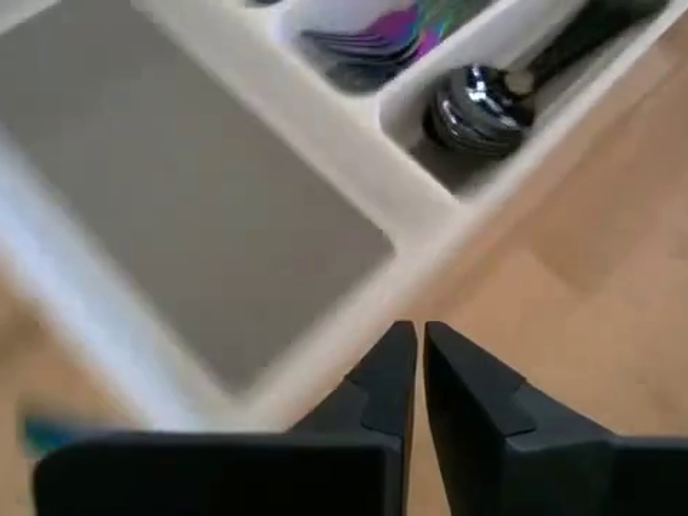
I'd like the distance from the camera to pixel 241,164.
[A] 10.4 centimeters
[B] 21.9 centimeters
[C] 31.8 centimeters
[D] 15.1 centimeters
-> [B]
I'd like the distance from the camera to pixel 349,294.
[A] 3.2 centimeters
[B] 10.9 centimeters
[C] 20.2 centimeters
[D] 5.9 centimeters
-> [C]
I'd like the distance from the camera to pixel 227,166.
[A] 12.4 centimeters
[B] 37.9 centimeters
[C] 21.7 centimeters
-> [C]
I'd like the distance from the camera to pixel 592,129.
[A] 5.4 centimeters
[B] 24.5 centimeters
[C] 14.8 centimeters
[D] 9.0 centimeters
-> [B]
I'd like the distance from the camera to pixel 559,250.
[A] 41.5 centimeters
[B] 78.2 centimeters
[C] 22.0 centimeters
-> [C]
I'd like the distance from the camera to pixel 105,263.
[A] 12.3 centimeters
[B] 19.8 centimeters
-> [B]
